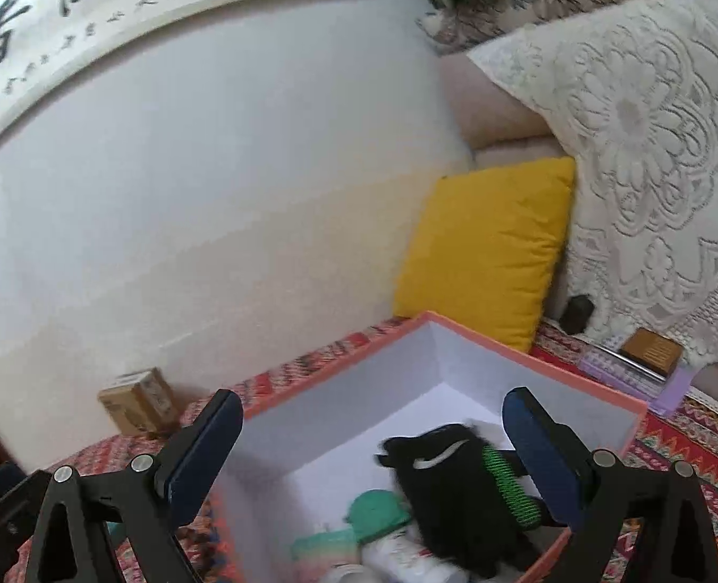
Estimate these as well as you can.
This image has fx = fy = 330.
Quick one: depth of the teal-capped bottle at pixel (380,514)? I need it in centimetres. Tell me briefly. The camera is separated from the teal-capped bottle at pixel (380,514) by 27.2 cm.
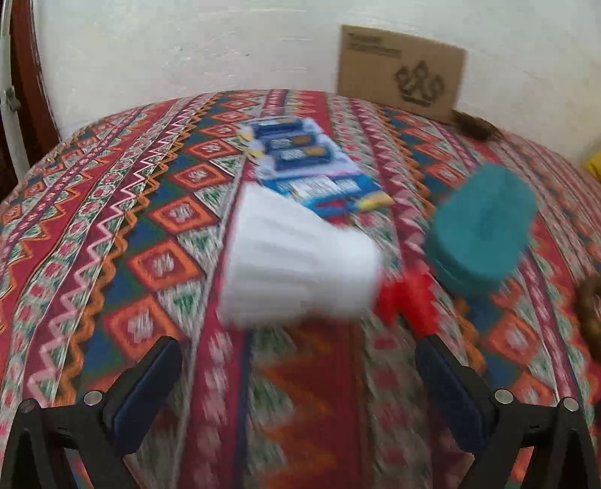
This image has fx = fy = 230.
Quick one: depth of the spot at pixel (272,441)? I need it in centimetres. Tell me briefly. The camera is separated from the spot at pixel (272,441) by 7.2 cm.
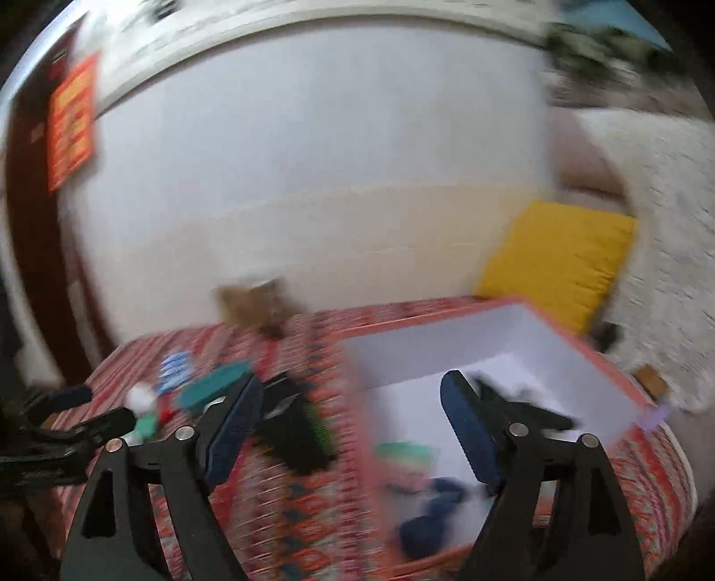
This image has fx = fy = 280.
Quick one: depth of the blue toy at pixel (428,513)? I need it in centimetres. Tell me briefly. The camera is separated from the blue toy at pixel (428,513) by 24.0 cm.
